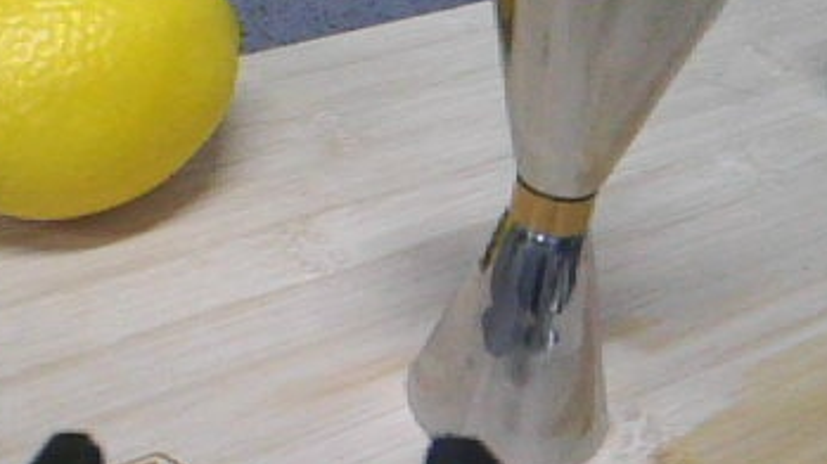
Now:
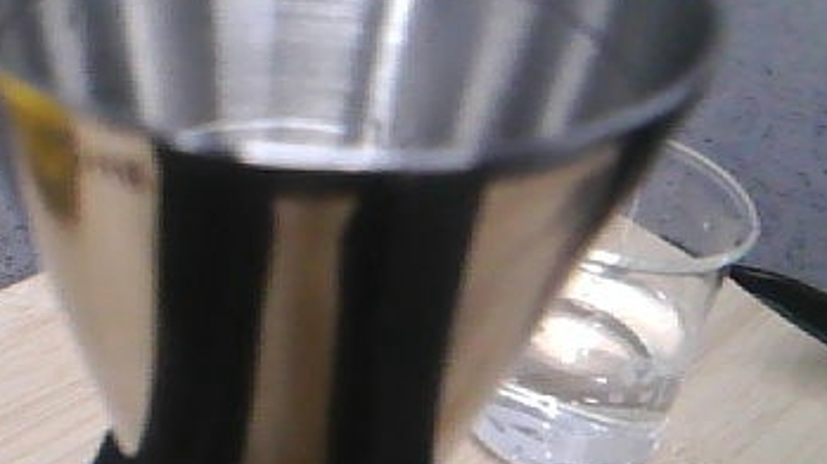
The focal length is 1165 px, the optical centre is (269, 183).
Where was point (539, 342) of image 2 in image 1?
out of view
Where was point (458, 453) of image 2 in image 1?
out of view
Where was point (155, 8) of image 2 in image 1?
moved
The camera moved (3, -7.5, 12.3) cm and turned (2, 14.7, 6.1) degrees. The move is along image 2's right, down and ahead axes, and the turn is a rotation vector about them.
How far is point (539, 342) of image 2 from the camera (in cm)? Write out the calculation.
Same point in image 1: out of view, so can't triangulate
Estimated depth: about 23.0 cm
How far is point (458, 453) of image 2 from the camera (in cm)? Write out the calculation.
Same point in image 1: out of view, so can't triangulate
Estimated depth: about 24.6 cm
